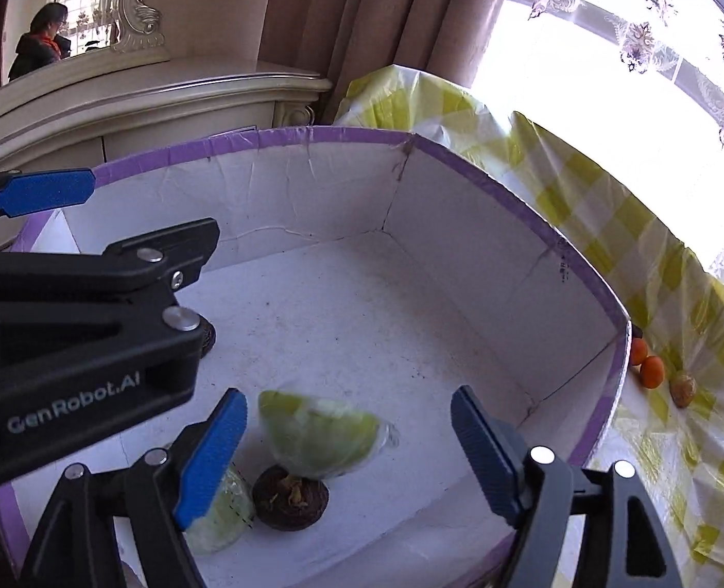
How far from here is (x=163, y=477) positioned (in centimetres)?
6.0

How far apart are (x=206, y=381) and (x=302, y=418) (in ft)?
0.338

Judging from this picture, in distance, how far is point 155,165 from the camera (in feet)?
0.539

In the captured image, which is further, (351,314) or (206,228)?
(351,314)

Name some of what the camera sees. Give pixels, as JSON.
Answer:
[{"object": "yellow checked cloth", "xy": [660, 260]}, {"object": "wrapped half cabbage", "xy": [321, 441]}]

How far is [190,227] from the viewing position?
0.092 m

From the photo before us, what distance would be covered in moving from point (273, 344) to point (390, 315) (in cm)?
9.9

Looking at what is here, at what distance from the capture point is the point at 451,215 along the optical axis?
27.1 centimetres

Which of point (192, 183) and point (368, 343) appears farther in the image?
point (368, 343)

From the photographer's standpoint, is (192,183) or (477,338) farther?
(477,338)

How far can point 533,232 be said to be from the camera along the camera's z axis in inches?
8.61

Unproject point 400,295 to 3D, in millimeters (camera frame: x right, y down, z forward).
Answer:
(35, 1, 283)

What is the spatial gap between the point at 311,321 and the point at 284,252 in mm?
81

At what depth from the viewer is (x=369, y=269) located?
29.6 centimetres

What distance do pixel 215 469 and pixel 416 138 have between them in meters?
0.286

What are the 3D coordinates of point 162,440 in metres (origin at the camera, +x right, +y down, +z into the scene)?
(-0.121, 0.088, 0.151)

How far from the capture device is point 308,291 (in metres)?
0.262

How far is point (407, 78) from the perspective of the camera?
251mm
